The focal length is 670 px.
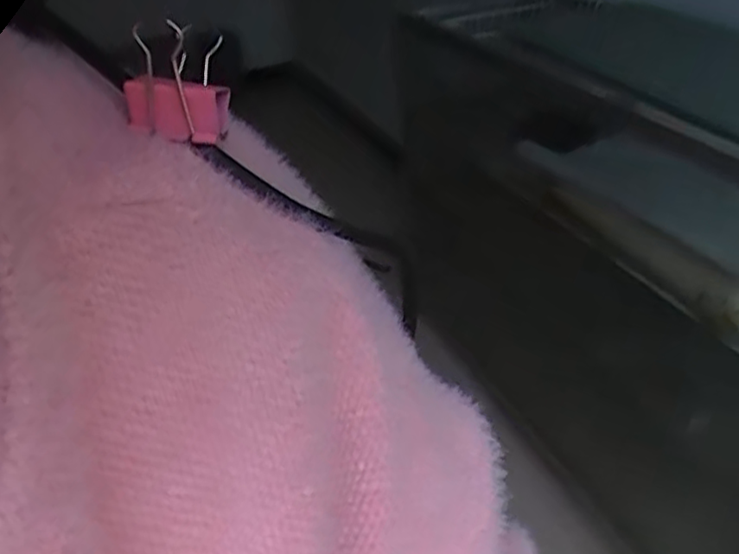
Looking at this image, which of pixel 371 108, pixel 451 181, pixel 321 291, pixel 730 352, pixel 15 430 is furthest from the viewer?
pixel 371 108

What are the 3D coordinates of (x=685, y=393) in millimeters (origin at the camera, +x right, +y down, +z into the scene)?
(508, 187, 1086)

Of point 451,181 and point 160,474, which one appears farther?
point 451,181

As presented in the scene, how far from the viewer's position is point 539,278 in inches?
49.59

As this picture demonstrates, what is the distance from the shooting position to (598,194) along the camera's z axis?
41.28 inches

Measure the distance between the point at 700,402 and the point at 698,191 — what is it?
39.3 centimetres

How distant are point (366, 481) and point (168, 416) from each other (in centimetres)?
6.2

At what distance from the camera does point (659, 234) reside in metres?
0.957

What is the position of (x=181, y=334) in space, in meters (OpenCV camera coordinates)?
(-0.046, 0.014, 0.164)

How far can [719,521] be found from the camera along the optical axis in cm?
113.5

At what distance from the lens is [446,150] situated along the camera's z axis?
125.7 cm

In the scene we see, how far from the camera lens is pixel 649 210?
967 mm

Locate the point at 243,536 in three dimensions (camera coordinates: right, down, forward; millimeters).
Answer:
(-31, 63, 164)

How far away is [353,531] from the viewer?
194 mm

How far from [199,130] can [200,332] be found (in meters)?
0.053

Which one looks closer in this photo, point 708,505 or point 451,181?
point 708,505

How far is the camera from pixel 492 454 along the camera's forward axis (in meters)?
0.260

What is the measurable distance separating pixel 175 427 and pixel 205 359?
0.058 ft

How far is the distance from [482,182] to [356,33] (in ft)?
1.365

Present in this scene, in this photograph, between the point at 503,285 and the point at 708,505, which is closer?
the point at 708,505

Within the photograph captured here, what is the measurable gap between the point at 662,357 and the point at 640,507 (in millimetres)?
377

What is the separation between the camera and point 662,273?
37.31 inches

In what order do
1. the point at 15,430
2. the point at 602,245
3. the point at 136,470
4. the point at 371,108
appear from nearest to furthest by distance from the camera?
the point at 15,430 → the point at 136,470 → the point at 602,245 → the point at 371,108
